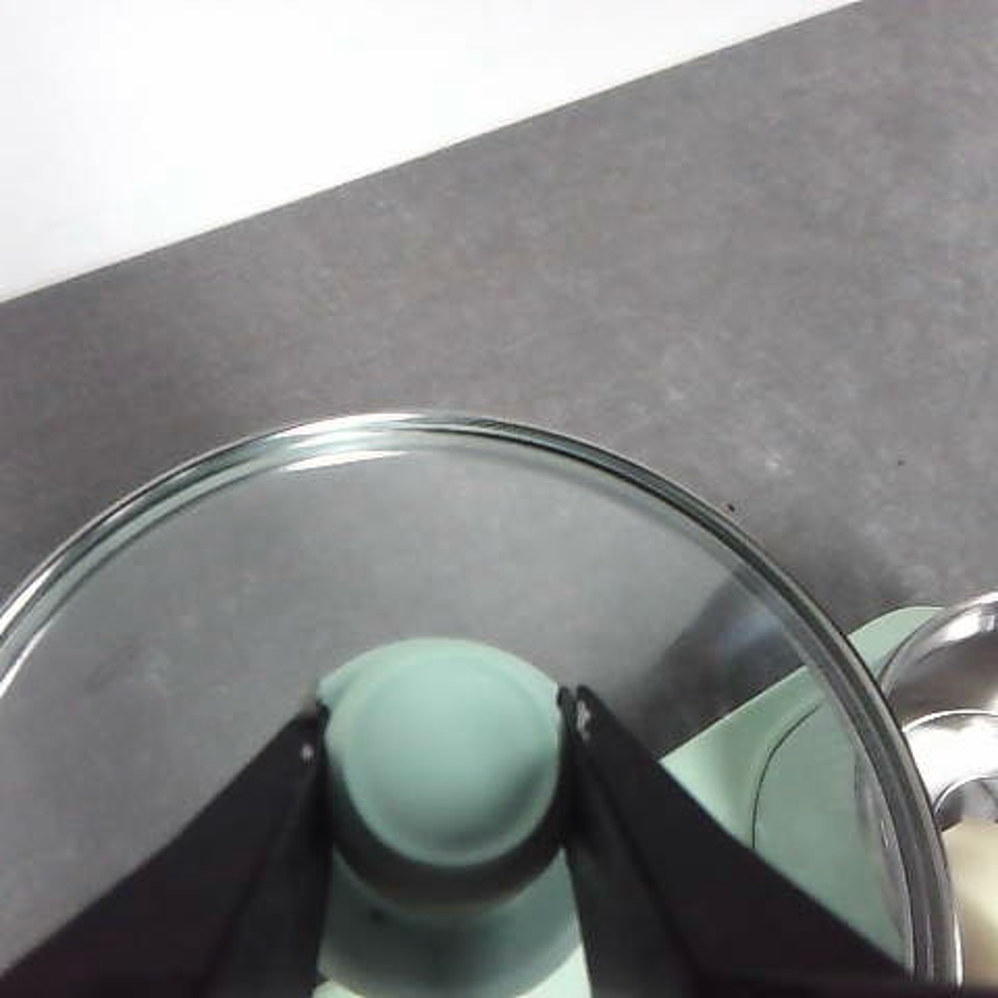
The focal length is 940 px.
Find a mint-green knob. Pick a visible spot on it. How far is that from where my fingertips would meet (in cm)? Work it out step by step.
Where the fingertips would meet: pixel (455, 727), depth ≈ 12.3 cm
Mint-green knob: pixel (443, 728), depth ≈ 10.8 cm
Ahead = object depth - fingertip depth = 10.8 - 12.3 = -1.5 cm
Right of the fingertips ≈ -0.1 cm
Down from the fingertips ≈ -0.4 cm
Total distance = √(ahead² + right² + down²) = √((-1.5)² + (-0.1)² + (-0.4)²) = 1.6 cm
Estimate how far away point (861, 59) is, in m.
0.685
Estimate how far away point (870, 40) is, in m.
0.698
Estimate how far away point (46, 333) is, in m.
0.491
